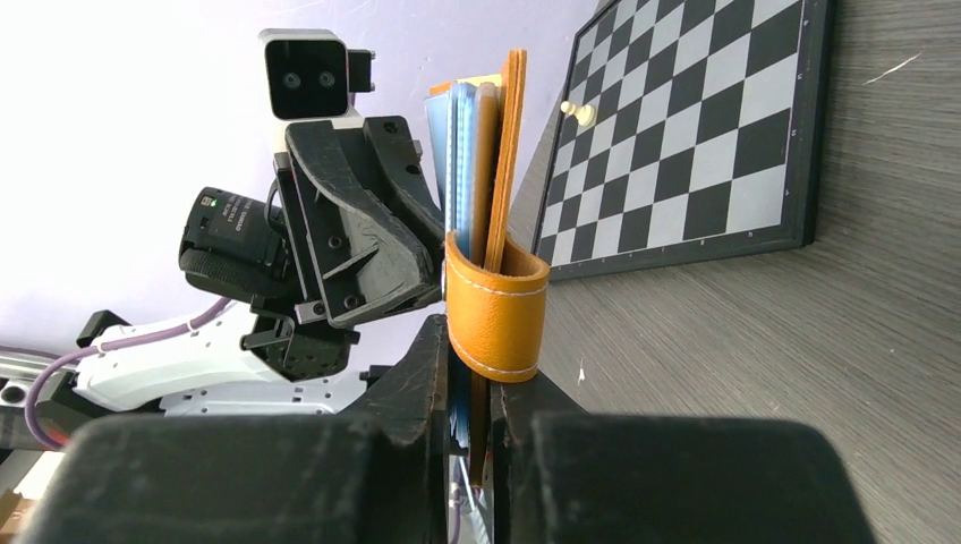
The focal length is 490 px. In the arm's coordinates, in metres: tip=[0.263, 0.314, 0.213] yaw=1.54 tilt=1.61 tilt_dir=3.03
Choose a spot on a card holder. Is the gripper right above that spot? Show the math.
Card holder: at (499, 288)
Where the gripper would land: (876, 453)
Offset right in the image ≈ 0.053 m, ignoring height (the point only appears left of the landing spot because of the viewpoint)
Offset up in the image ≈ -0.035 m, ignoring height (the point only appears above the landing spot because of the viewpoint)
Image right, in the arm's axes = (cos(yaw), sin(yaw)) = (cos(1.54), sin(1.54)) = (0.031, 1.000)
Image up, in the arm's axes = (-sin(yaw), cos(yaw)) = (-1.000, 0.031)
Move = offset right × image right + offset up × image up = 0.053 × (0.031, 1.000) + (-0.035) × (-1.000, 0.031) = (0.037, 0.052) m
Target = tip + move = (0.263, 0.314) + (0.037, 0.052) = (0.300, 0.366) m
Length of the move = √(0.037² + 0.052²) = 0.064 m
Lined up (within 0.02 m)? 0.064 ≥ 0.02, so no
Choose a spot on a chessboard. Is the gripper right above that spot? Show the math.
Chessboard: at (682, 180)
Where the gripper would land: (876, 453)
Offset right in the image ≈ -0.008 m
Offset up in the image ≈ 0.195 m
Image right, in the arm's axes = (cos(yaw), sin(yaw)) = (cos(1.54), sin(1.54)) = (0.031, 1.000)
Image up, in the arm's axes = (-sin(yaw), cos(yaw)) = (-1.000, 0.031)
Move = offset right × image right + offset up × image up = -0.008 × (0.031, 1.000) + 0.195 × (-1.000, 0.031) = (-0.195, -0.002) m
Target = tip + move = (0.263, 0.314) + (-0.195, -0.002) = (0.068, 0.312) m
Length of the move = √((-0.195)² + (-0.002)²) = 0.195 m
Lined up (within 0.02 m)? 0.195 ≥ 0.02, so no
